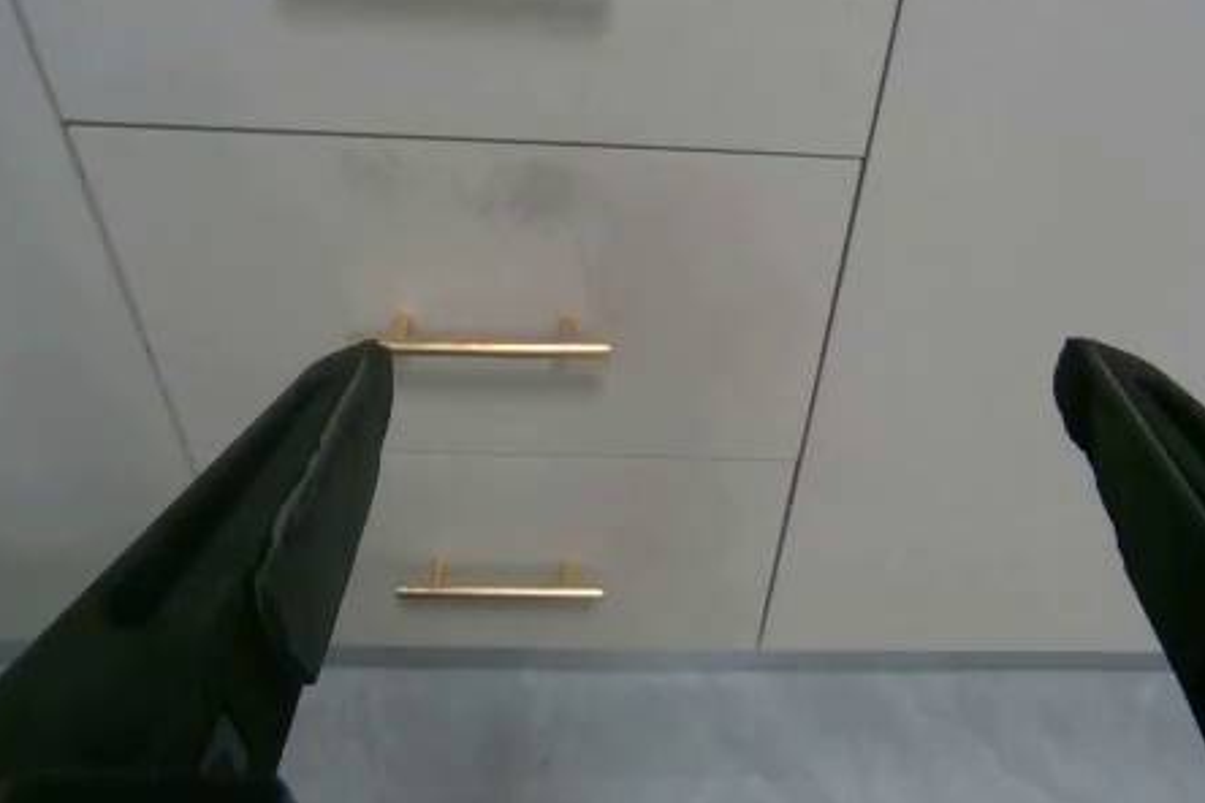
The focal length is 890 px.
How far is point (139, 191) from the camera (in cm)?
44.8
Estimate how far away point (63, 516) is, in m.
0.612
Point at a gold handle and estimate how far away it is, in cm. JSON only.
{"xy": [500, 592], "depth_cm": 63.5}
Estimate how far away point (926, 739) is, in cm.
78.1
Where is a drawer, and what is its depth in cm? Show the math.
Pixel: (682, 36)
Endpoints: (31, 25), (888, 25)
Size in pixels = 888 − 31 = 857 px
True size ≈ 38.6 cm
Distance = focal length × true size ÷ size in pixels = 890 × 38.6 ÷ 857 = 40.1 cm
